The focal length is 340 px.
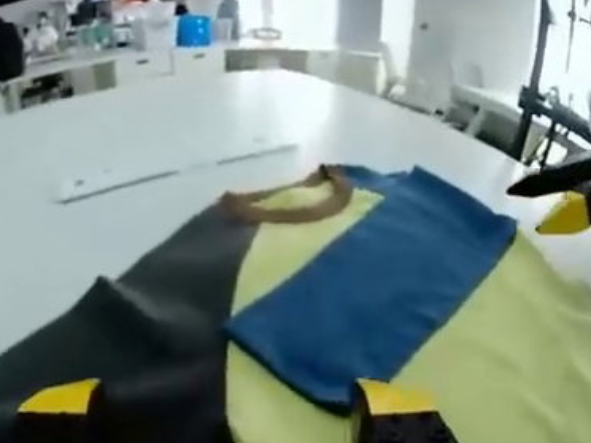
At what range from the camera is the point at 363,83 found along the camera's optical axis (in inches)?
121.62

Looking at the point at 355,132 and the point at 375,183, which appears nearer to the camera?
the point at 375,183

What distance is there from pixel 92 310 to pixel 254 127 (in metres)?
0.375

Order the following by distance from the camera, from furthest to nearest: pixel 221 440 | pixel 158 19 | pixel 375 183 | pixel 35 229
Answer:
pixel 158 19, pixel 375 183, pixel 35 229, pixel 221 440

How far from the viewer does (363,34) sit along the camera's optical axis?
3.560 m

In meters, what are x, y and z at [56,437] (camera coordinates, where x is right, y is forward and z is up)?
(-0.059, 0.057, -0.057)

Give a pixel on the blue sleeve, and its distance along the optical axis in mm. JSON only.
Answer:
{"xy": [378, 286], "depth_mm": 224}

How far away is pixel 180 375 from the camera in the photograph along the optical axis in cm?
14.7

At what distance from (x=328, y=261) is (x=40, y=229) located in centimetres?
24.5

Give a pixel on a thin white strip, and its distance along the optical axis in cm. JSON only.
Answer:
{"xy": [164, 169], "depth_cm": 34.3}

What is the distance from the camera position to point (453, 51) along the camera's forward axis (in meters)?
3.622

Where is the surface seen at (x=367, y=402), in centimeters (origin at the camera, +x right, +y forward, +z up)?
(2.5, 9.4, -5.5)

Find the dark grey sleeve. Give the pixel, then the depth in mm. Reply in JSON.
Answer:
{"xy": [54, 350], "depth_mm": 140}

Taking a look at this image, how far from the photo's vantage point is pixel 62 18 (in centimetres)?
376.6

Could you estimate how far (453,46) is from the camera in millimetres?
3597

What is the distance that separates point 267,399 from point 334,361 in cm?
4.3

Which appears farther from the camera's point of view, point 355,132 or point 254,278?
point 355,132

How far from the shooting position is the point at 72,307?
0.557ft

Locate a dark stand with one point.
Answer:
(545, 19)

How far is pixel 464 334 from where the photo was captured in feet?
0.647

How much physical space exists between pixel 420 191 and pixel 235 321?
0.259 m
